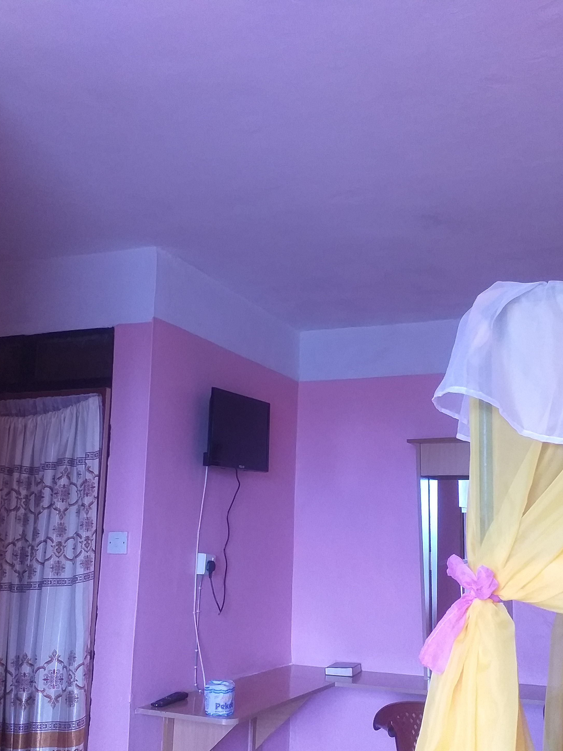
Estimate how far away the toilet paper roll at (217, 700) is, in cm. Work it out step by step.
Opposite edges: (219, 679), (219, 716)
Real span ≈ 13.7 cm
Span in the image = 716 - 679 = 37 px
Focal length ≈ 830 px
Distance from the camera = focal length × real span / span in the image = 830 × 13.7 / 37 = 307.3 cm
